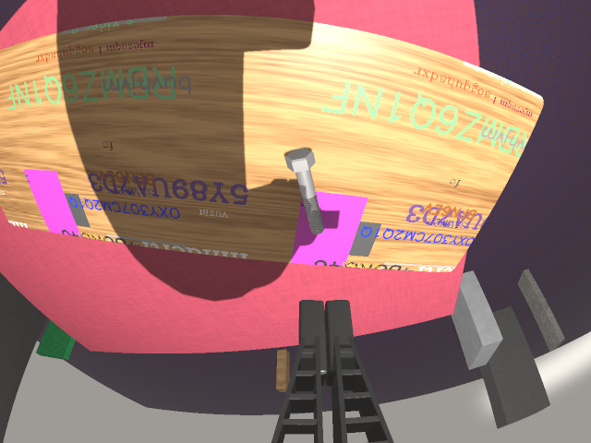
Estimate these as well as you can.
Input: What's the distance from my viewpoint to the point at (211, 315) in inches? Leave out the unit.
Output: 15.0
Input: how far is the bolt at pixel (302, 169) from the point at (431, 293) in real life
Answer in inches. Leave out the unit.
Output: 10.0
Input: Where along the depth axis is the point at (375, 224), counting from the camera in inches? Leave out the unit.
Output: 10.6
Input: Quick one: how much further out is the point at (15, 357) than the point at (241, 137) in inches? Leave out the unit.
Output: 17.3
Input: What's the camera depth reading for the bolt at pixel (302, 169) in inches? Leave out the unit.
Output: 8.3
